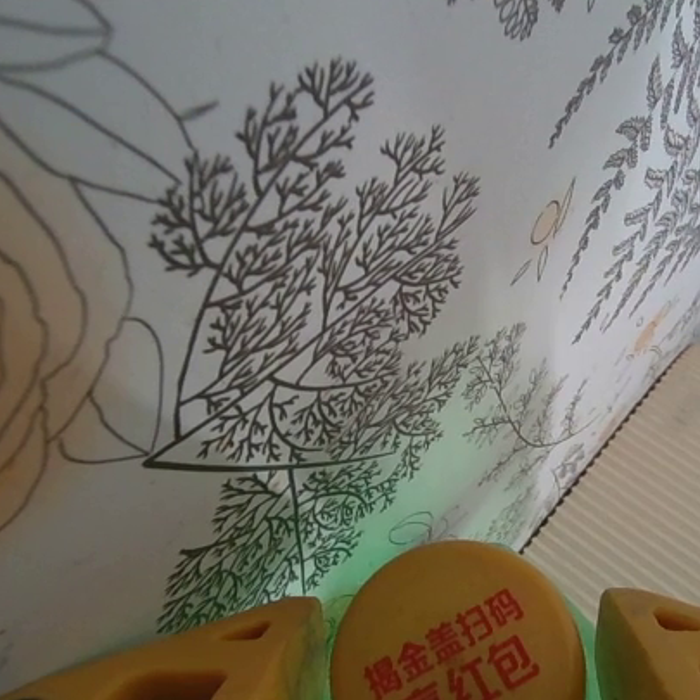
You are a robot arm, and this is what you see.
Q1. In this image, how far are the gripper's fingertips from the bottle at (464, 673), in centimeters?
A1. Close to 1.0cm.

